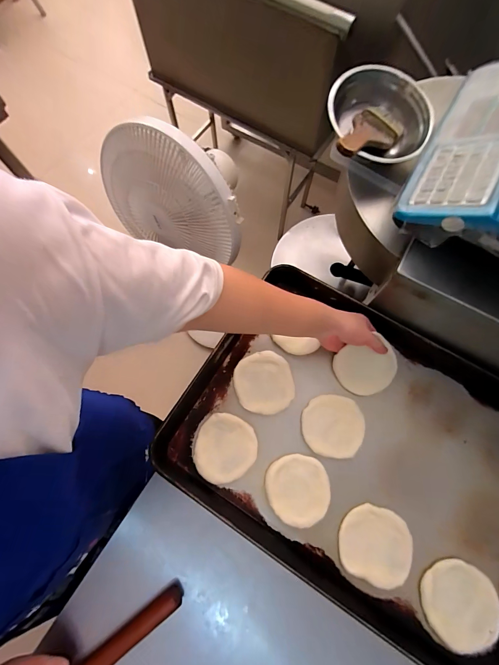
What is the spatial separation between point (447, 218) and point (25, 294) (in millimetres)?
439

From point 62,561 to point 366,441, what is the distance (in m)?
0.445

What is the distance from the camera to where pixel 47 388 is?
0.220 m

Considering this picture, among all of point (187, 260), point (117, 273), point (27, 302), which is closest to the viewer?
point (27, 302)

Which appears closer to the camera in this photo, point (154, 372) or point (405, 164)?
point (405, 164)

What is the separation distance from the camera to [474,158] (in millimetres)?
400

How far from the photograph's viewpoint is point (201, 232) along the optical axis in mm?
621

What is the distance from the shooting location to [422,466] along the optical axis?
1.641 ft

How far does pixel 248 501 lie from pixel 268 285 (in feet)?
1.104

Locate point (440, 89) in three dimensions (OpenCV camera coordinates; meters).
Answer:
(0.348, -0.444, 0.559)

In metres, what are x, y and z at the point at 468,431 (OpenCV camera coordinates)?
(0.365, 0.165, 0.512)

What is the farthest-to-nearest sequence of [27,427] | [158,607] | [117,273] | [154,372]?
[154,372] → [158,607] → [117,273] → [27,427]

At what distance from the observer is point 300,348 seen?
546mm

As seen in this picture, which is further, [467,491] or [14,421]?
[467,491]

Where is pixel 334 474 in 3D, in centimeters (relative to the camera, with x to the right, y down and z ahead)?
(14.1, 23.3, 50.5)

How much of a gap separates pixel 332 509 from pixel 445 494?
179mm

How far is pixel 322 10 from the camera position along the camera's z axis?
734 millimetres

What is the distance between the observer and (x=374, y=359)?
1.745 ft

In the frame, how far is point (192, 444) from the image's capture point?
0.503 meters

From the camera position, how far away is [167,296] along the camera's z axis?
29.6 cm

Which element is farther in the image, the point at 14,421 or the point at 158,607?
the point at 158,607

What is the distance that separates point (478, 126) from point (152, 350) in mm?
1052

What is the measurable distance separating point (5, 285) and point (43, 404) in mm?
93
